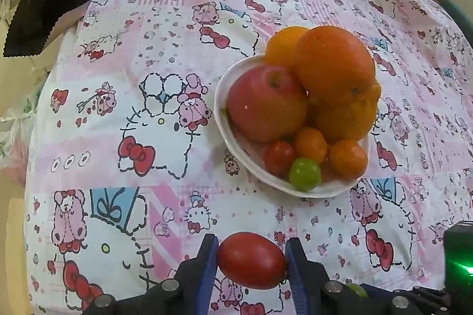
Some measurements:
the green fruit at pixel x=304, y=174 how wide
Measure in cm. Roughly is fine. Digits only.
3

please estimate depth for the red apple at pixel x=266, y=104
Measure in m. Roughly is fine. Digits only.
0.20

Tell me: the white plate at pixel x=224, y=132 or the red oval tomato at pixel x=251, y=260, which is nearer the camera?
red oval tomato

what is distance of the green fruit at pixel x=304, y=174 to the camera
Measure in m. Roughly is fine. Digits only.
0.21

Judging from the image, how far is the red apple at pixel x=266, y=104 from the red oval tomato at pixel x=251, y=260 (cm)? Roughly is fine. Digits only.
14

